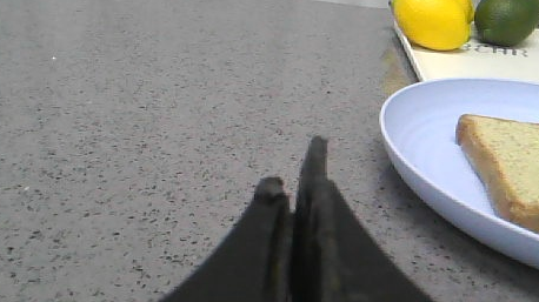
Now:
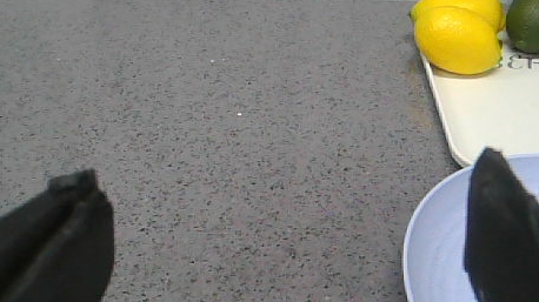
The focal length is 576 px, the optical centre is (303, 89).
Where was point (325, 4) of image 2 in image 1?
[312, 3]
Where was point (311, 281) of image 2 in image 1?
[295, 148]
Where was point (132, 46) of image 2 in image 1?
[133, 9]
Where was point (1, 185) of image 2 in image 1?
[9, 72]
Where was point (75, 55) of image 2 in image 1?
[80, 9]
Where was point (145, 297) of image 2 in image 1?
[143, 143]
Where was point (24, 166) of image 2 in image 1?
[30, 64]
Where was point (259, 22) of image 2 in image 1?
[251, 7]
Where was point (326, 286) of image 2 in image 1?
hidden
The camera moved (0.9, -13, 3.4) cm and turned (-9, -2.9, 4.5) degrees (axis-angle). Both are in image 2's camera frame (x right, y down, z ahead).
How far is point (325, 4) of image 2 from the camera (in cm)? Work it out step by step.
Match in image 1: (312, 3)
Lens distortion: small
Without the rotation = (312, 3) rotated by (9, 2.9, -4.5) degrees = (331, -94)
Disparity in y = -94 − 4 = -98 px
Pixels from centre = -94 − 89 = -183 px
Depth = (focal length × move down − pixels from centre × move ahead) ÷ disparity = (576 × (-13) − (-183) × 3.4) ÷ (-98) = (-7488 − (-622.2)) ÷ (-98) = -6865.8 ÷ (-98) = 70.1 cm
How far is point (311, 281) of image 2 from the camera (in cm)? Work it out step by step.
Match in image 1: (295, 148)
Lens distortion: small
Without the rotation = (295, 148) rotated by (9, 2.9, -4.5) degrees = (325, 57)
Disparity in y = 57 − 281 = -224 px
Pixels from centre = 57 − 89 = -32 px
Depth = (focal length × move down − pixels from centre × move ahead) ÷ disparity = (576 × (-13) − (-32) × 3.4) ÷ (-224) = (-7488 − (-108.8)) ÷ (-224) = -7379.2 ÷ (-224) = 32.9 cm
